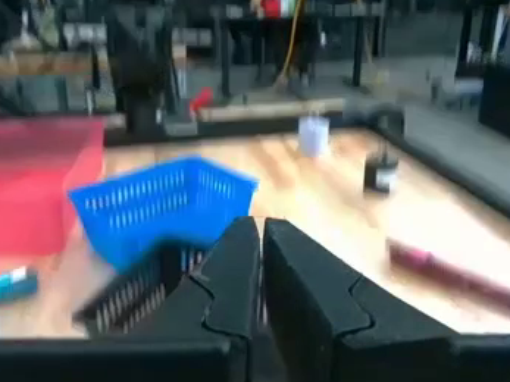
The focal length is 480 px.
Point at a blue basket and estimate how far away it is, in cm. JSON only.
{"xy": [177, 200], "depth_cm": 53.3}
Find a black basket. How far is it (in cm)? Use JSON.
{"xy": [128, 300], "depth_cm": 32.3}
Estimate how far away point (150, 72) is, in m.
0.581
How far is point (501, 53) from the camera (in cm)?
355.5
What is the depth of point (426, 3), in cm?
460.8
